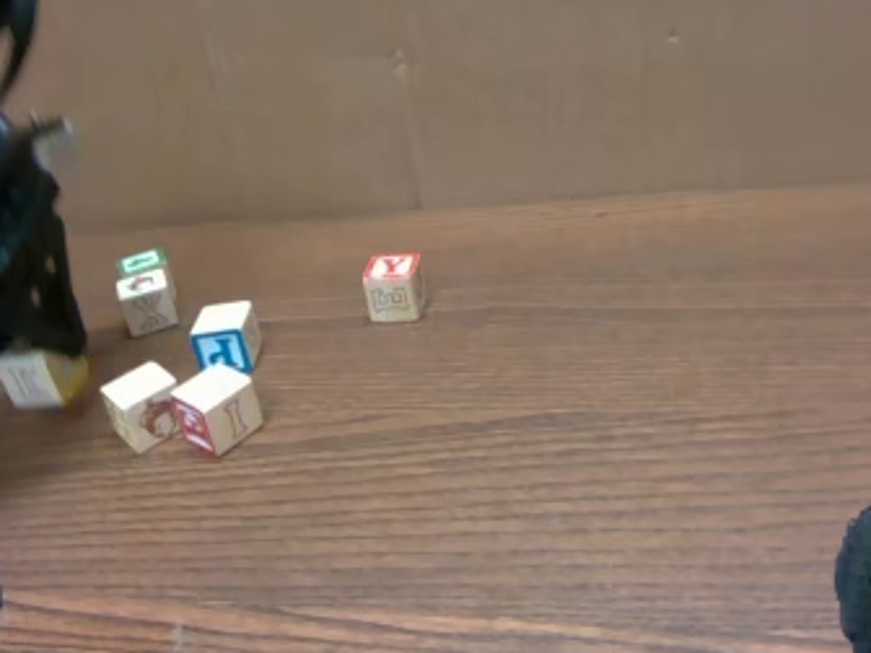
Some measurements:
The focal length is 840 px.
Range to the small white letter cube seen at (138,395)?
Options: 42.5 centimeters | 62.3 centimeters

42.5 centimeters

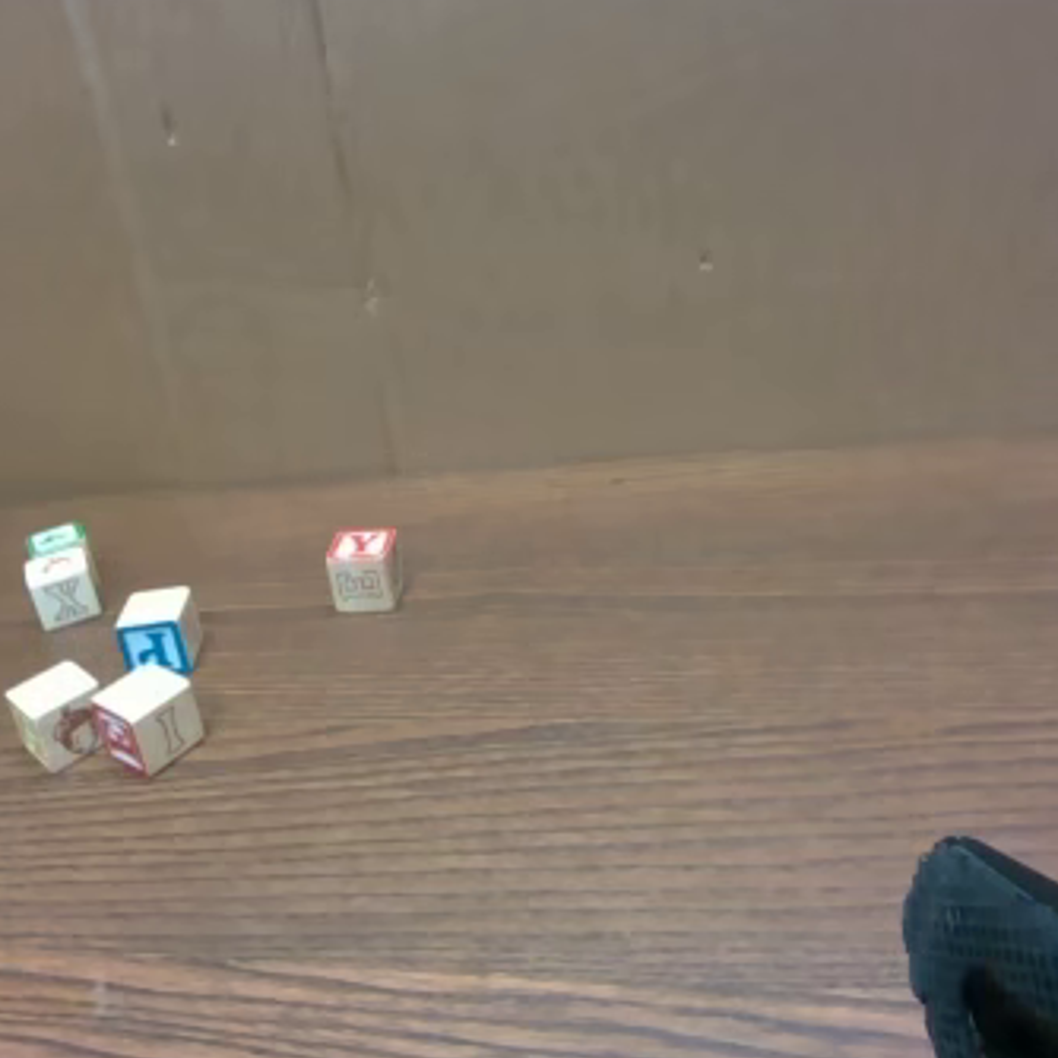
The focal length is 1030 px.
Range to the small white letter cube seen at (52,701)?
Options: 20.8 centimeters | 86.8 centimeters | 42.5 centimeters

42.5 centimeters

